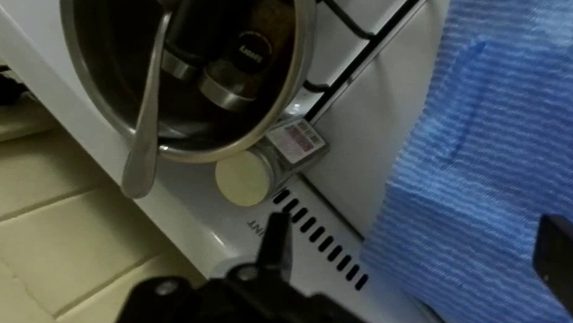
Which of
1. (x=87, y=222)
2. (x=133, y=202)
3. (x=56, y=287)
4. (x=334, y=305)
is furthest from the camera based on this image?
(x=133, y=202)

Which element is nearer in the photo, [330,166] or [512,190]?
[512,190]

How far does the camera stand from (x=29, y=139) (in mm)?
419

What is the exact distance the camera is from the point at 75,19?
32.4 centimetres

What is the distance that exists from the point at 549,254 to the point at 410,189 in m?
0.18

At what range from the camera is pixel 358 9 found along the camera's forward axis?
0.38 m

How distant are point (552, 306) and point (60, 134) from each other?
0.43 meters

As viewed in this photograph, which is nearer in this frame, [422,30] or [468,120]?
[468,120]

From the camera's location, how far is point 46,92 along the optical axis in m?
0.36

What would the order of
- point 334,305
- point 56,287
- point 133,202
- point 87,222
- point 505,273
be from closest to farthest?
point 334,305 → point 505,273 → point 56,287 → point 87,222 → point 133,202

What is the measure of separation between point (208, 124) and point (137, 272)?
0.14 meters

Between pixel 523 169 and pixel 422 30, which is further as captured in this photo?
pixel 422 30

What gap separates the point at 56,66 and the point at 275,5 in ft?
0.57

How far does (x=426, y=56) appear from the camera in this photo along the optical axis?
1.125ft

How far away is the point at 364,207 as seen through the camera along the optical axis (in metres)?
0.39

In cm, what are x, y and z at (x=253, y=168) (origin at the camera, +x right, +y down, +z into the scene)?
(-2.1, 0.5, 30.4)

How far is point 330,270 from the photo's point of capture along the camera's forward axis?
364 mm

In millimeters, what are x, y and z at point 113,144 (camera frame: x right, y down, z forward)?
(-127, -12, 351)

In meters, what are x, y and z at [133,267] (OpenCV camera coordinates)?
(-0.125, 0.088, 0.384)

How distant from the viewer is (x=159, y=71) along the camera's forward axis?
12.40 inches

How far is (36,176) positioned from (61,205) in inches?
1.29

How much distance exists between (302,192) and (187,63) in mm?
143

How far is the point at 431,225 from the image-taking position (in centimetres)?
32.3
